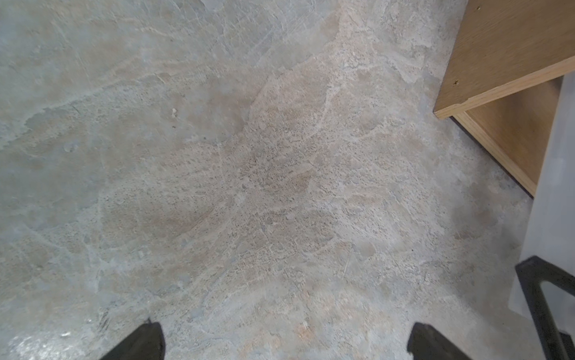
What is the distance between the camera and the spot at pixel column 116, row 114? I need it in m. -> 0.151 m
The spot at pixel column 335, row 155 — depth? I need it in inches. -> 8.1 in
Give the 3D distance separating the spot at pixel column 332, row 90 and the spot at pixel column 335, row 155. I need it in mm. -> 48 mm
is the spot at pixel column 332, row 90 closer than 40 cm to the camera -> yep
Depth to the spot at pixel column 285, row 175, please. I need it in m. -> 0.188 m
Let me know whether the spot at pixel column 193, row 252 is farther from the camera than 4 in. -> yep
